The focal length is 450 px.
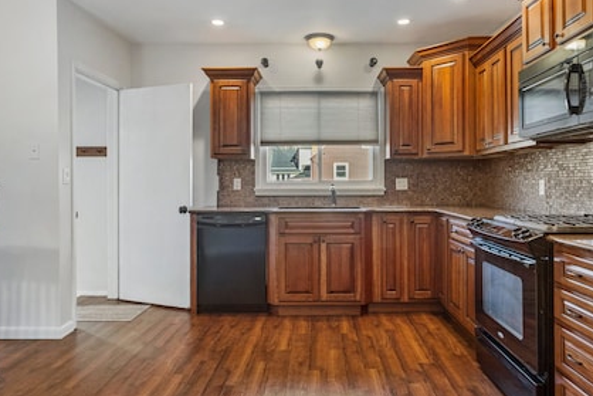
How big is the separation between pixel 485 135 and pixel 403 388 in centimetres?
208

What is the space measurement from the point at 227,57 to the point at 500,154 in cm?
276

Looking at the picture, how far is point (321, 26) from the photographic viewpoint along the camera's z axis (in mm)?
3931

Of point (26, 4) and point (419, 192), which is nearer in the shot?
point (26, 4)

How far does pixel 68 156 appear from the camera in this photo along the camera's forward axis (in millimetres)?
3489

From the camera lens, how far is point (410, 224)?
3.79 m

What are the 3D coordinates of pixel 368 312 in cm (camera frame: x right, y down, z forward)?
(63, 99, 389)

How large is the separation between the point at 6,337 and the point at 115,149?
70.0 inches

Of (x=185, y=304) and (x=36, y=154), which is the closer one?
(x=36, y=154)

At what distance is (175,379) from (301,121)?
269 cm

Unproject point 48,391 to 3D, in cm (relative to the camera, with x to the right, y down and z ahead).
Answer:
(-134, 105, 257)

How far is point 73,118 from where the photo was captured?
11.6 ft

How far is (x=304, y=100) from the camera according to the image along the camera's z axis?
4.49m

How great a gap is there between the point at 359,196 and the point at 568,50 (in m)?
2.61

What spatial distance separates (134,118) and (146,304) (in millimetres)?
1730

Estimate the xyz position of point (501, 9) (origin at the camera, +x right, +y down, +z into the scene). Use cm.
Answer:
(167, -154, 352)

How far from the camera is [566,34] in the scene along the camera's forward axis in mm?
2108

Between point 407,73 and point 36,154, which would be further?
point 407,73

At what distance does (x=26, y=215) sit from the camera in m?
3.40

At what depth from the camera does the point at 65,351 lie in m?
3.15

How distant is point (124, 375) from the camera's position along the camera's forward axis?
2.74m
